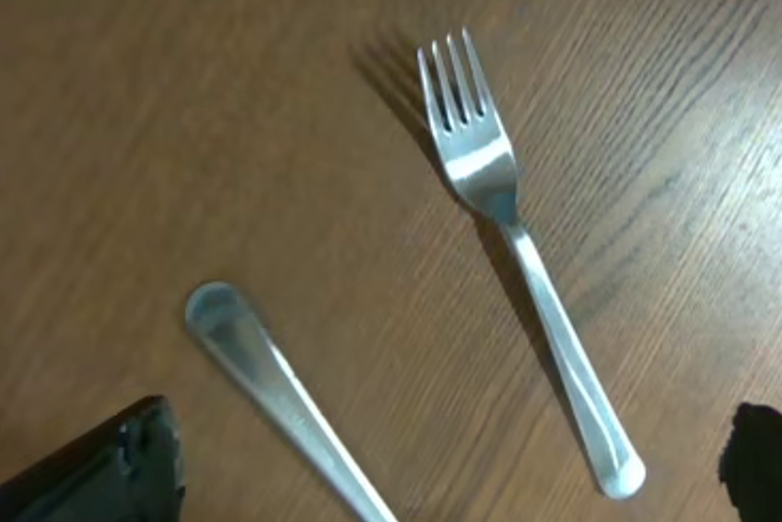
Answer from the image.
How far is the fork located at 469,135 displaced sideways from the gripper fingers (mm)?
Right: 5 millimeters.
